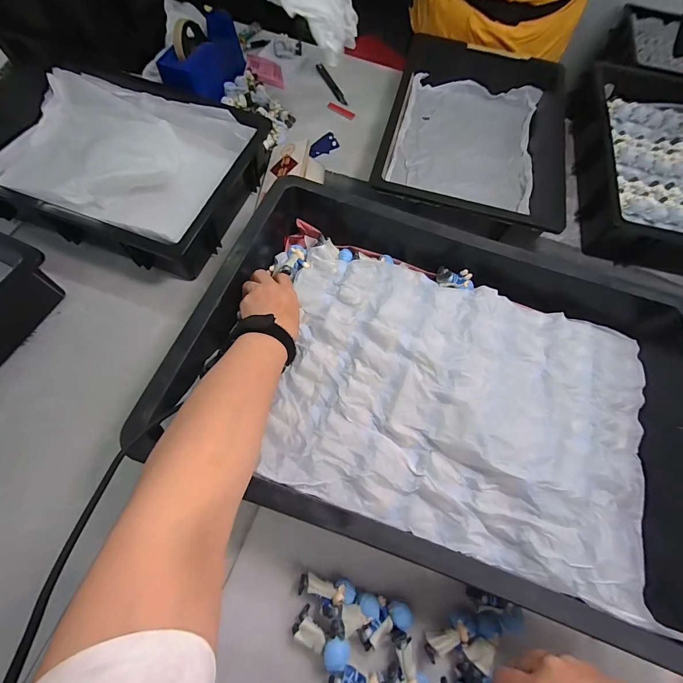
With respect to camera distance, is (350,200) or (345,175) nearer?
(350,200)

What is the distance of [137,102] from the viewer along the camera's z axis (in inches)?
23.39

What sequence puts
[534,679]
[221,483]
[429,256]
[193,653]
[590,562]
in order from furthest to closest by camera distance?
[429,256] → [590,562] → [534,679] → [221,483] → [193,653]

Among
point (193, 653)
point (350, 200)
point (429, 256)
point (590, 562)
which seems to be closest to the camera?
point (193, 653)

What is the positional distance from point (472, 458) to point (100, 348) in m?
0.512

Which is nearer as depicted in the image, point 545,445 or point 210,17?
point 545,445

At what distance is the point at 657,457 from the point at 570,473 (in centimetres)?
11.1

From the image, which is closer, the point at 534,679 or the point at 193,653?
the point at 193,653

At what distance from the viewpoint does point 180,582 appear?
6.46 inches

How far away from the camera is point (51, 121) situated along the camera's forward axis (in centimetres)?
61.0

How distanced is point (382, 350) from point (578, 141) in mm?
652

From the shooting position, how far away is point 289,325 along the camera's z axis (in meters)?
0.366

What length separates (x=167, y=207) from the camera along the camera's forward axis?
59.8 cm

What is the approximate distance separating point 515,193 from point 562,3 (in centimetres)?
40.6

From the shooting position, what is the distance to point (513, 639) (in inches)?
14.34

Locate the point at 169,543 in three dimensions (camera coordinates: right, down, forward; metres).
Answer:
(-0.089, 0.104, 0.171)

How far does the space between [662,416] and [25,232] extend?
3.113ft

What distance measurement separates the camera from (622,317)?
49.3cm

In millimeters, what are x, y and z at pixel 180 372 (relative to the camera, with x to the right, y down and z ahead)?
(-172, 33, 353)

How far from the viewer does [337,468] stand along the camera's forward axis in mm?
372

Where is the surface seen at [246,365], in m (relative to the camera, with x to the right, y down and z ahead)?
(-0.078, 0.020, 0.274)

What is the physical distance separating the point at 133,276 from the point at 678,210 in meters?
0.943

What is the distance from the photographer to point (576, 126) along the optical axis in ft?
2.298
